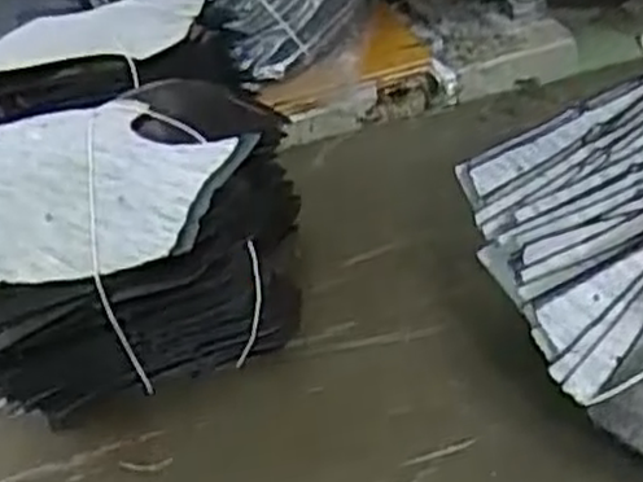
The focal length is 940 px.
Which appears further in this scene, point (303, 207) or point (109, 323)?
point (303, 207)

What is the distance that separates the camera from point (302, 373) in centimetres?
41.1

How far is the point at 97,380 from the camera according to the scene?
37.0 centimetres

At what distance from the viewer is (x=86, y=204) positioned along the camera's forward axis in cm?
34.9

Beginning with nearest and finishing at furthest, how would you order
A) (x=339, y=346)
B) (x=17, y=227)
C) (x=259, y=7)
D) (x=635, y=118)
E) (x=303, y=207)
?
1. (x=17, y=227)
2. (x=635, y=118)
3. (x=339, y=346)
4. (x=303, y=207)
5. (x=259, y=7)

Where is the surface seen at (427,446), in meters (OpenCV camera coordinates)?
(0.042, 0.081, 0.371)

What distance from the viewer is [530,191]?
39.8 cm

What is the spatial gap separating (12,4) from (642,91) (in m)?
0.392

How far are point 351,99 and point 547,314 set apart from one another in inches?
12.03

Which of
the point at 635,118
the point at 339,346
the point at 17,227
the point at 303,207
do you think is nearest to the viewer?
the point at 17,227

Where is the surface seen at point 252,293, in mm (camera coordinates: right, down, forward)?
(-27, 21, 371)

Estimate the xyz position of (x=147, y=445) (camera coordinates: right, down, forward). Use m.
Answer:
(-0.070, 0.083, 0.386)

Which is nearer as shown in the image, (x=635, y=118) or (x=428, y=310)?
(x=635, y=118)

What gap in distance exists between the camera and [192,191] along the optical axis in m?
0.341

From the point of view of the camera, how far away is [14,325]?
0.334 meters

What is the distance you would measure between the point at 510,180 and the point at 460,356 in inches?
3.16

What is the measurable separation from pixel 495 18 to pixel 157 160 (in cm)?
38.5

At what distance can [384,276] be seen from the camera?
456 millimetres

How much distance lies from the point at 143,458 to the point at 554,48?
0.393 m

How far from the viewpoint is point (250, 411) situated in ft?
1.302

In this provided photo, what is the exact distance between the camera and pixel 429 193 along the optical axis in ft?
1.631

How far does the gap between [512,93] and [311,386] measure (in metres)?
0.248

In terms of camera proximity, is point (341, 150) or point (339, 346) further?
point (341, 150)
